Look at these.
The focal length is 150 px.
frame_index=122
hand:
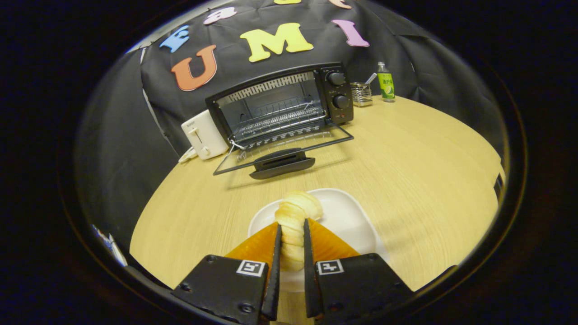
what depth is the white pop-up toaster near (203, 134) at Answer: 36.0 centimetres.
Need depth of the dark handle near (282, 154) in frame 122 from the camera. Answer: 22.8 centimetres.
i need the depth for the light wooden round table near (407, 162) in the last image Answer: 19.9 centimetres.
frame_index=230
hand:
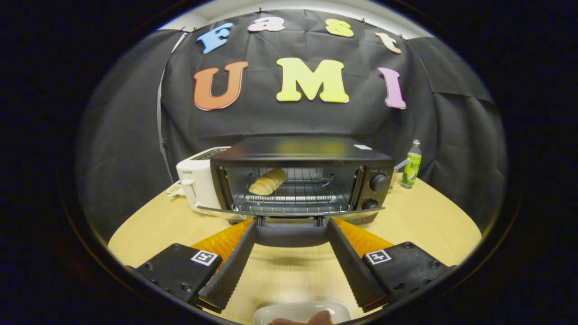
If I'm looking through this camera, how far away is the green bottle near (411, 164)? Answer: 39.9 centimetres.
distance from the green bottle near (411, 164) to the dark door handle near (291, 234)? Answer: 50.9 centimetres.
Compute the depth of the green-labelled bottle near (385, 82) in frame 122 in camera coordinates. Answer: 38.2 centimetres.
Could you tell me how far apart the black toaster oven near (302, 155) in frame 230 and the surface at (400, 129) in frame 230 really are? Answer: 74.5 centimetres.
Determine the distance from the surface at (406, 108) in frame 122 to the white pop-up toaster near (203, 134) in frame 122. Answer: 68.5 centimetres.
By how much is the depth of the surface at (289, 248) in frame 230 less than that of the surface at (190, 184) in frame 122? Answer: 8.1 centimetres.
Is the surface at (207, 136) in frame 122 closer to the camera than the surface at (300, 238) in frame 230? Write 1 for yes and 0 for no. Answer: 0
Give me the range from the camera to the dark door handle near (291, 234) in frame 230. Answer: 13.6 centimetres.
